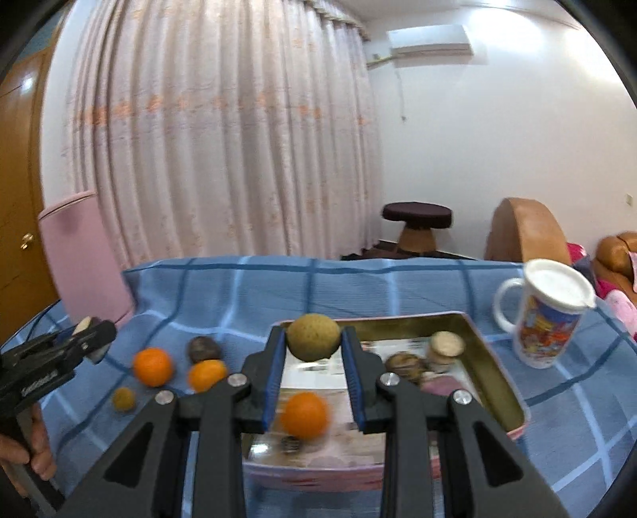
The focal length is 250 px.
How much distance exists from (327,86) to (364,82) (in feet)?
1.832

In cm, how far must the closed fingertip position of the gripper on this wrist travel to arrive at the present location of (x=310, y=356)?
1.7

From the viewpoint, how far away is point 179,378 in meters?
0.224

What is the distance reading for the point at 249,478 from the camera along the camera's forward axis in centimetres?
11.0

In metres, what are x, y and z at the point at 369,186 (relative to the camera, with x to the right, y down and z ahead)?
(0.575, -0.846, 2.235)

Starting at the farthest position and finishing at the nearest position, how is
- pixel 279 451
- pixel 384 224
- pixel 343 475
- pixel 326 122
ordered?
pixel 384 224 → pixel 326 122 → pixel 279 451 → pixel 343 475

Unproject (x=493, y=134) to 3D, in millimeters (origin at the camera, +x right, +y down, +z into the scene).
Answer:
(1640, -1242, 1459)

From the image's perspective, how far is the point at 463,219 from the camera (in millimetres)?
2020

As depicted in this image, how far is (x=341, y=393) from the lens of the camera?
20.3cm

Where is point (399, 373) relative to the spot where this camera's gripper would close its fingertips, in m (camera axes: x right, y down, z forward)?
(0.075, 0.050, 0.059)

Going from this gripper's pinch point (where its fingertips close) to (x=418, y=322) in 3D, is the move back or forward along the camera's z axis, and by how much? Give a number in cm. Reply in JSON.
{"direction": "forward", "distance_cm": 10.4}

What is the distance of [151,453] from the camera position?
4.0cm

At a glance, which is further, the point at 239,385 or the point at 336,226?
the point at 336,226

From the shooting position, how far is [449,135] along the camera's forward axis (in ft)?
5.756

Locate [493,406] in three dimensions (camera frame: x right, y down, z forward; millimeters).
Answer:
(156, 113, 140)

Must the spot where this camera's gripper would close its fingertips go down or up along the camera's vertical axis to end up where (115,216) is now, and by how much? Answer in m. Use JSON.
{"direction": "up", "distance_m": 0.273}

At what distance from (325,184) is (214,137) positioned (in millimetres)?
962

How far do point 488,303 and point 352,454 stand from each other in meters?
0.243

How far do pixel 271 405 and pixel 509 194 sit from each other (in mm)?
2512

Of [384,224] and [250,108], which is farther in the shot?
[384,224]

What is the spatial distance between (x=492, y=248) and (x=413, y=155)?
48.14 inches

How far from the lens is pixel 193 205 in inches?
42.25

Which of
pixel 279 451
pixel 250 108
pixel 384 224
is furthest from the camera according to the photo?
pixel 384 224

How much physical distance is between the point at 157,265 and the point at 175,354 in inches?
8.26

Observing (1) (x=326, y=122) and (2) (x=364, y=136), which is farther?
(2) (x=364, y=136)

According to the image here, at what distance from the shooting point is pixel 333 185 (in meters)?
1.898

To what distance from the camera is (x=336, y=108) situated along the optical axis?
5.525ft
